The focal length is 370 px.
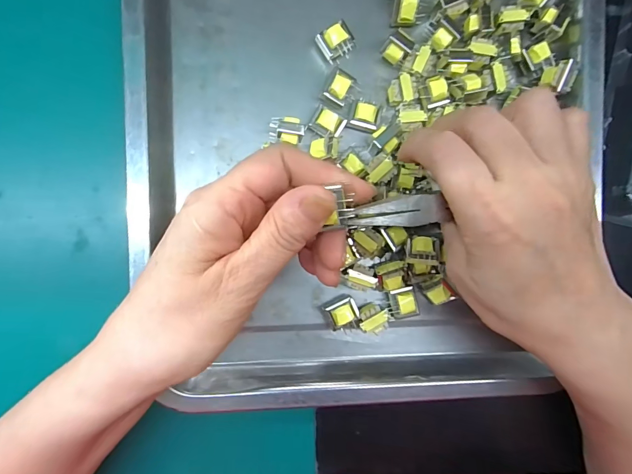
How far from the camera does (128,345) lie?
136 mm

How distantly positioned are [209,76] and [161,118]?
41 millimetres

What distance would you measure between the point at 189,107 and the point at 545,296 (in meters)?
0.221

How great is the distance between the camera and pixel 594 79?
0.233 meters

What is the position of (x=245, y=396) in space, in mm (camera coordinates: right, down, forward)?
(-43, 96, 223)

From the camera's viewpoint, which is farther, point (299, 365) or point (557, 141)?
point (299, 365)

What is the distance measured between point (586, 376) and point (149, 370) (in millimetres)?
201

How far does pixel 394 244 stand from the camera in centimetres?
23.3

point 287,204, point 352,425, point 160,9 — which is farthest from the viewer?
point 352,425

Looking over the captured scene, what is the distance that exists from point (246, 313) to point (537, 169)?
13.7cm

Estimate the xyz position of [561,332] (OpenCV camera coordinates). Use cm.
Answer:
(11.7, 4.6, 17.6)

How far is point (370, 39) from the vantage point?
241 mm

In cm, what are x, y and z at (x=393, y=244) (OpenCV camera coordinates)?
(4.9, 0.5, 23.3)

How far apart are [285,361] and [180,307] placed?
0.119 metres

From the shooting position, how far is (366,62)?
0.243m

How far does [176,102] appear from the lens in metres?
0.226

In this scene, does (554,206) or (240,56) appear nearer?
(554,206)

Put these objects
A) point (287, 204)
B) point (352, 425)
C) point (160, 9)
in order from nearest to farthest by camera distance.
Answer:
point (287, 204)
point (160, 9)
point (352, 425)

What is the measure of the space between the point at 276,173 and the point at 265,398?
142 millimetres

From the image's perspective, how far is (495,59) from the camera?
23.4 centimetres

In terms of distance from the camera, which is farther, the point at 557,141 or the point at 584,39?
the point at 584,39

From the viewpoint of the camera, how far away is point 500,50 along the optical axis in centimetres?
23.2

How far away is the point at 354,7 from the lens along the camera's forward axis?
0.239m
